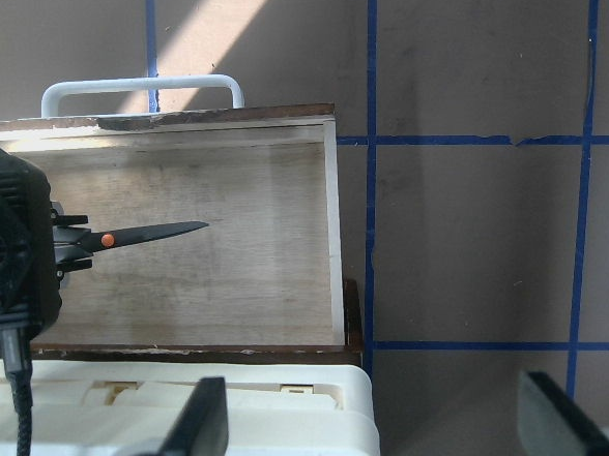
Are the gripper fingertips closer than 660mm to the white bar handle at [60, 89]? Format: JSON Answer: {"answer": true}
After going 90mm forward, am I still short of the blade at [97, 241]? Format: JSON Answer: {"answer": true}
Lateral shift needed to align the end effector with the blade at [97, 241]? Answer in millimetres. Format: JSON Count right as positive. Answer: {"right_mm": -196}
